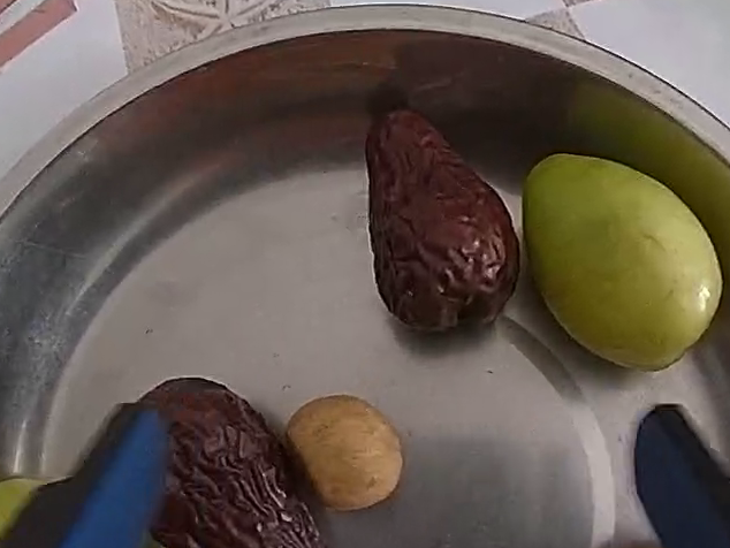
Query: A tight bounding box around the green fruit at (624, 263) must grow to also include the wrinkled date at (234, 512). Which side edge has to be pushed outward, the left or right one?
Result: Left
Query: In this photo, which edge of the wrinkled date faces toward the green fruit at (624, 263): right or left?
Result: Right
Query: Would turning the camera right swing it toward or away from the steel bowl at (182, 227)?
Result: Away from
